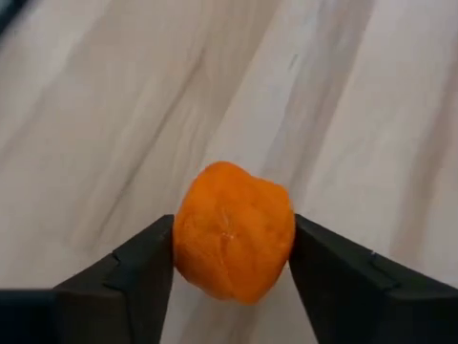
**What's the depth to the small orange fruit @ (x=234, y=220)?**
Looks like 8.5 cm.

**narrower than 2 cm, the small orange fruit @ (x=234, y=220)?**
No

